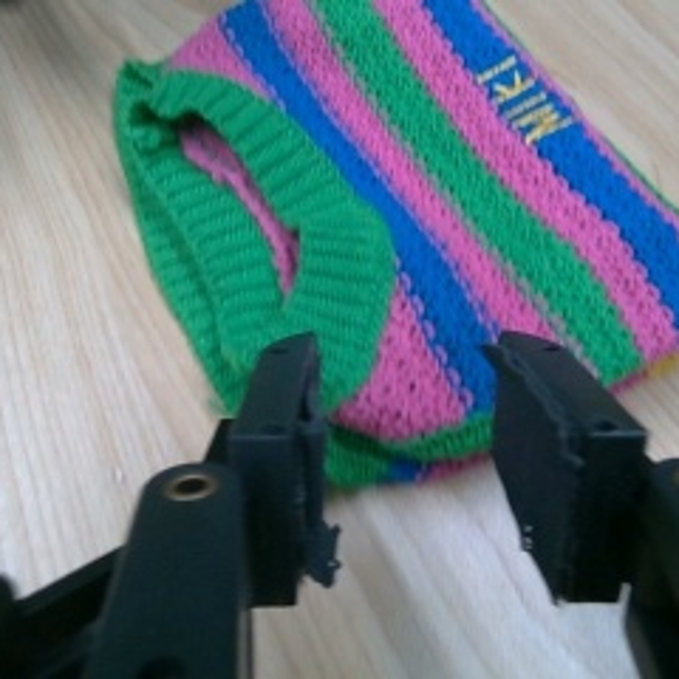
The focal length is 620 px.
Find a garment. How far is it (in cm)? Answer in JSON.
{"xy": [391, 205], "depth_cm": 16.0}
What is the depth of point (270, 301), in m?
0.15
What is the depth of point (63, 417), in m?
0.15
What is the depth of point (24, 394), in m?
0.15
